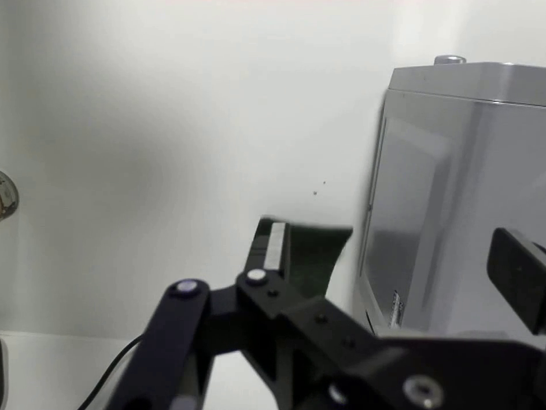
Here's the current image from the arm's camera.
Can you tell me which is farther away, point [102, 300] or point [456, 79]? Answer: point [102, 300]
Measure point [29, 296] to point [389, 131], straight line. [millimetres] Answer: 526
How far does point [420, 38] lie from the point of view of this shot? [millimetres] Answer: 461
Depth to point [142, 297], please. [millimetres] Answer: 567
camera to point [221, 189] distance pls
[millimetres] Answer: 520
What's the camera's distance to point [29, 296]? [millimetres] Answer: 568
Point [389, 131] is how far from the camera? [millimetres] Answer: 435
